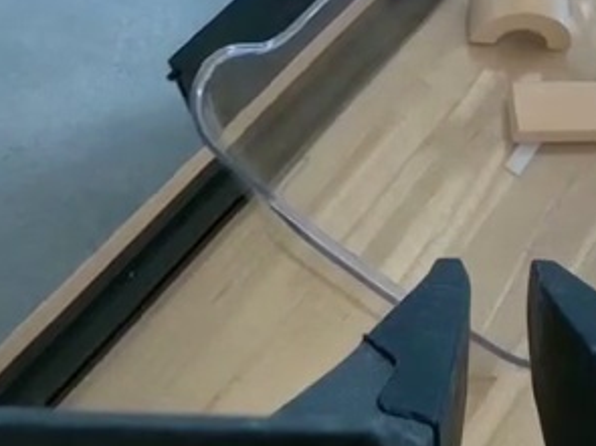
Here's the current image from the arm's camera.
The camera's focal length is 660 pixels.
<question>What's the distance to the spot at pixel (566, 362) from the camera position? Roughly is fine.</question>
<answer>3 inches</answer>
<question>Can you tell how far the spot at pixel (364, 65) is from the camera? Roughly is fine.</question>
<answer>15 inches</answer>
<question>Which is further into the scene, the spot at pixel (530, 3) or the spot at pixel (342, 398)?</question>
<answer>the spot at pixel (530, 3)</answer>
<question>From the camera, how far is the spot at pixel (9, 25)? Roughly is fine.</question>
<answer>56 inches</answer>
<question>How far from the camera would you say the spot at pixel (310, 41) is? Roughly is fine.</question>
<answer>15 inches</answer>
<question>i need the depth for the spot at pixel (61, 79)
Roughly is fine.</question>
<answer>54 inches</answer>
